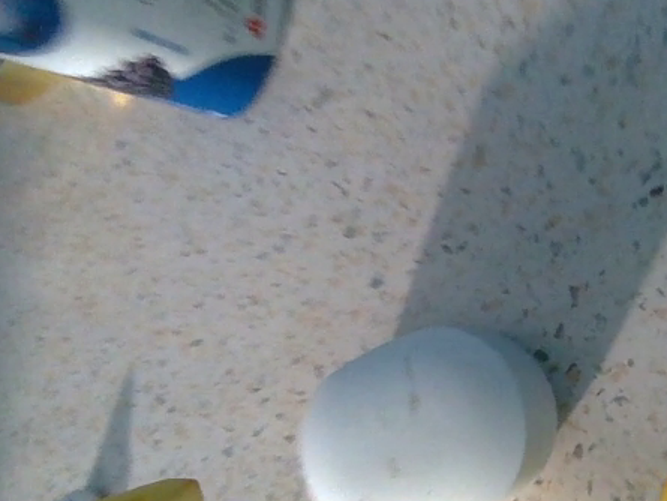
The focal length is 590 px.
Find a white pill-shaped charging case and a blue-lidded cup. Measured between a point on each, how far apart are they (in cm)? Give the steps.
White pill-shaped charging case: at (426, 432), depth ≈ 11.8 cm
Blue-lidded cup: at (120, 2), depth ≈ 14.1 cm
Gap in the image plane ≈ 12.3 cm
Depth gap = 14.1 - 11.8 = 2.3 cm
Straight-line distance = √(gap in the image plane² + depth gap²) = √(12.3² + 2.3²) = 12.5 cm
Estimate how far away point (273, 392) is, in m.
0.179
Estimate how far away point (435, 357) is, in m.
0.121
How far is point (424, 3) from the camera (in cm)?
16.0
